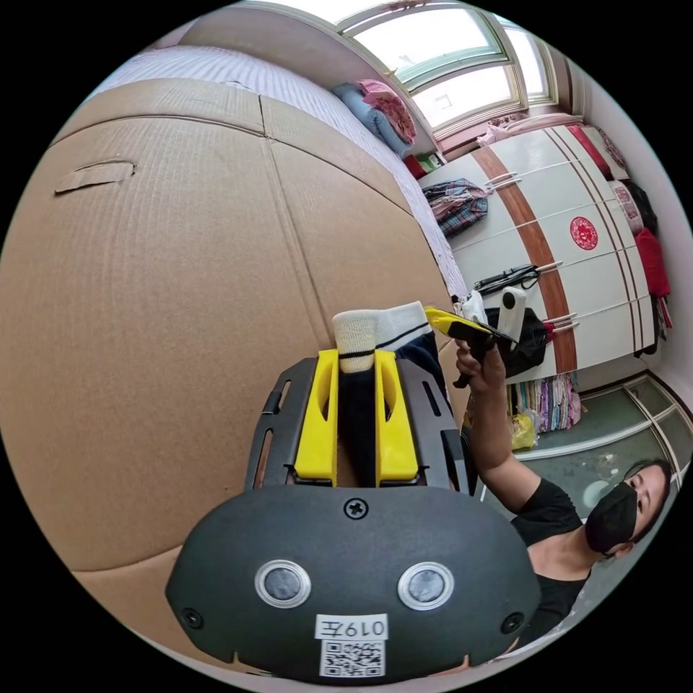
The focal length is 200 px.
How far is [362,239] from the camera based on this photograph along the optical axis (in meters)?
0.482

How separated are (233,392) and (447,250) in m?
1.858

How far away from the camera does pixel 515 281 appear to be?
186.8cm

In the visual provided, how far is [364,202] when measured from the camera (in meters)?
0.562

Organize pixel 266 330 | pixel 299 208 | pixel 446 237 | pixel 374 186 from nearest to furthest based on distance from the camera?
pixel 266 330 < pixel 299 208 < pixel 374 186 < pixel 446 237

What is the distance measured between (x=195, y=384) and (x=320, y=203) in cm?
44.3

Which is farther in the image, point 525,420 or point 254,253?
point 525,420

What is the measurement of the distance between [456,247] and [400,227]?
2148 mm

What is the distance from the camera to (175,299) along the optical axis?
17.0cm

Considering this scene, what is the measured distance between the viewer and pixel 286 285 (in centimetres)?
28.6

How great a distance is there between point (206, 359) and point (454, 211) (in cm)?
286.2

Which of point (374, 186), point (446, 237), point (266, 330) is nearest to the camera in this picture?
point (266, 330)

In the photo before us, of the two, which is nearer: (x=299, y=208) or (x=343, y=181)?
(x=299, y=208)

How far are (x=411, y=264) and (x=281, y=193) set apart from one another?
51.5cm

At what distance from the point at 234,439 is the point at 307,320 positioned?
193 millimetres

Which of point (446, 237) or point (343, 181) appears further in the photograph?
point (446, 237)

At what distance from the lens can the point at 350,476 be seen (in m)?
0.281

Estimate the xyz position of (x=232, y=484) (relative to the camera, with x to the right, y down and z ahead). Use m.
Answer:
(-0.127, 0.142, 0.171)

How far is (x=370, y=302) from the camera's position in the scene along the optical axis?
432 mm

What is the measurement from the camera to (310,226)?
35.2 centimetres

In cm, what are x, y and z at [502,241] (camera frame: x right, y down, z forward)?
(190.3, -137.4, 186.4)

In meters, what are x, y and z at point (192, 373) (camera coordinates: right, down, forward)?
(-0.163, 0.022, 0.173)

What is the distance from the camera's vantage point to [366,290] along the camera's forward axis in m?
0.432
